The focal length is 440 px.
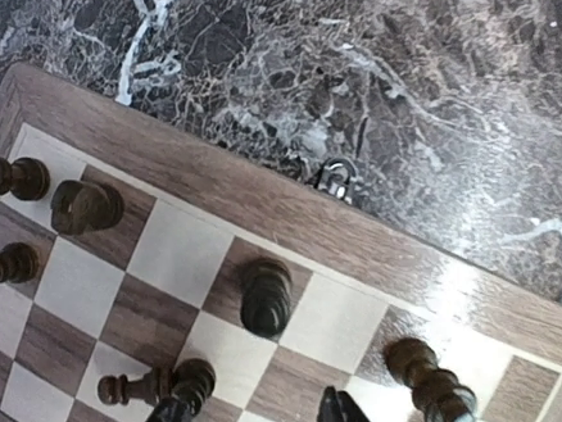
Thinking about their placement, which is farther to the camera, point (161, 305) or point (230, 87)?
point (230, 87)

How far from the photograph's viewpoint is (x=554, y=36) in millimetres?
179

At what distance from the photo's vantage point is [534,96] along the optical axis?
18.0 centimetres

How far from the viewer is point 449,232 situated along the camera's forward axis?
7.10 inches

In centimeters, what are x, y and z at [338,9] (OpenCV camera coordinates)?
(2.6, -8.7, 17.7)

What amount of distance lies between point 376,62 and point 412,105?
24 millimetres

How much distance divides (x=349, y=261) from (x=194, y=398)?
0.232 feet

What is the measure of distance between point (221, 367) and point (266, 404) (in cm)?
2.2

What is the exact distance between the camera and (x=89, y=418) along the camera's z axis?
15.3 cm

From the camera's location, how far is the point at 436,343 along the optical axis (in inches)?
6.15

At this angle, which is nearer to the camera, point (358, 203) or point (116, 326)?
point (116, 326)

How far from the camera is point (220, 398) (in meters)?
0.155

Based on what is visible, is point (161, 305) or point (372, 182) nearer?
point (161, 305)

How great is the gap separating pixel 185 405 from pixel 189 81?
133 mm

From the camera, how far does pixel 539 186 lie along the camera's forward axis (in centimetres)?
18.1

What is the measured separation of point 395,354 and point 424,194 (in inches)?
2.67

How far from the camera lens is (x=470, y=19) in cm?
17.8

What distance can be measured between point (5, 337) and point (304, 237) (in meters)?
0.128

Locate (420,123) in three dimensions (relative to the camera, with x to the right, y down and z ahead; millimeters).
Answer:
(60, -36, 179)

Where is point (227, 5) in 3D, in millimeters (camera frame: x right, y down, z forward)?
(-22, -89, 176)

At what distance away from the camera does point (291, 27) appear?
0.177m
